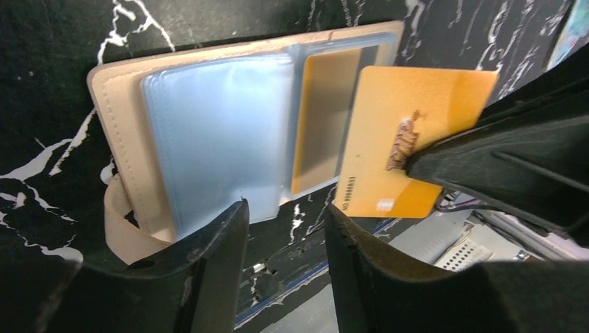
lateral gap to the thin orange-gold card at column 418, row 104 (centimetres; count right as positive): 6
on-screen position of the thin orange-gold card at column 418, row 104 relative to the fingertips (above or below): above
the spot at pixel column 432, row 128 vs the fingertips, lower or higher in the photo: higher
